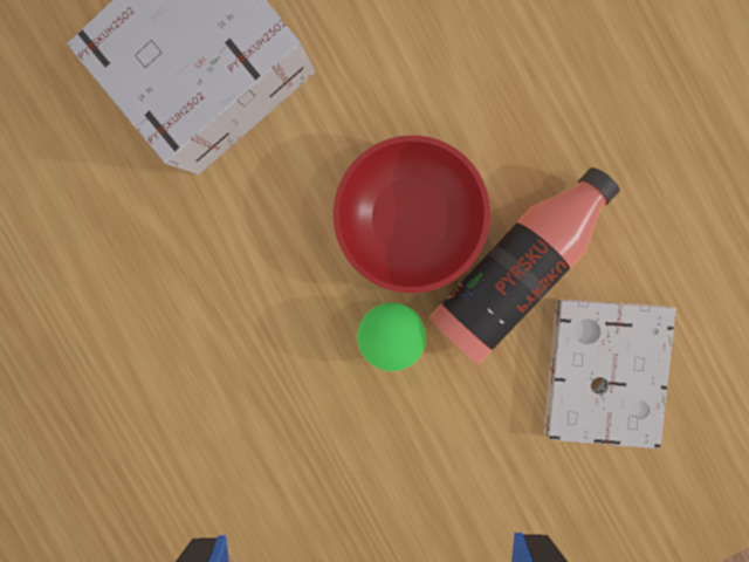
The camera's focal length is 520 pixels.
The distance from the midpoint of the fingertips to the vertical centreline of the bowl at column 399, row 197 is 0.094m.
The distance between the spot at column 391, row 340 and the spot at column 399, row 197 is 0.126m.
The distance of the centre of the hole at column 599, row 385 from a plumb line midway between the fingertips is 0.180m.
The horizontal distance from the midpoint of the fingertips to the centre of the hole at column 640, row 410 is 0.218m.
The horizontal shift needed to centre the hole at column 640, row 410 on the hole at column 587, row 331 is 0.080m.
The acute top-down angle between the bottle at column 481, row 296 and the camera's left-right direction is 48 degrees.
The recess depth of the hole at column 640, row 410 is 0.003m.
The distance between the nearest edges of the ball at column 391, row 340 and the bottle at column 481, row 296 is 0.007m.
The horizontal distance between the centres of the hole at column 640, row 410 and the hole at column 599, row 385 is 0.039m.
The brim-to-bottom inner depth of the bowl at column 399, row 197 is 0.037m.
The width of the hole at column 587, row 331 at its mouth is 0.022m.
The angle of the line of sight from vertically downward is 5 degrees.
